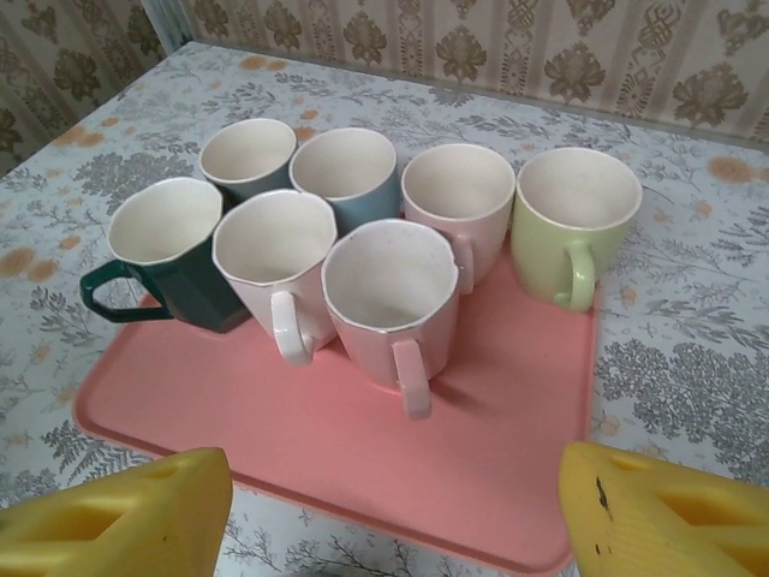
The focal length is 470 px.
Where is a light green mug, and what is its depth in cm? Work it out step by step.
Position in the image: (578, 198)
Edge pixels: (540, 300), (593, 150)
Size in pixels = √((593 - 540)² + (300 - 150)²) = 159 px
Physical size ≈ 11.7 cm
Distance = focal length · physical size / size in pixels = 470 · 11.7 / 159 = 34.6 cm
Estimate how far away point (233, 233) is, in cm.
32.3
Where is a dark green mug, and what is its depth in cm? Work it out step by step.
Position in the image: (161, 228)
Edge pixels: (81, 283), (210, 252)
Size in pixels = √((210 - 81)² + (283 - 252)²) = 133 px
Physical size ≈ 9.2 cm
Distance = focal length · physical size / size in pixels = 470 · 9.2 / 133 = 32.5 cm
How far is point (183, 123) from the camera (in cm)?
60.1
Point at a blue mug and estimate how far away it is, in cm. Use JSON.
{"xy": [345, 165], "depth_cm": 38.8}
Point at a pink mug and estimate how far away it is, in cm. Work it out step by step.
Position in the image: (391, 275)
Edge pixels: (386, 386), (391, 219)
Size in pixels = √((391 - 386)² + (386 - 219)²) = 167 px
Physical size ≈ 11.2 cm
Distance = focal length · physical size / size in pixels = 470 · 11.2 / 167 = 31.5 cm
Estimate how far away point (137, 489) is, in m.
0.072
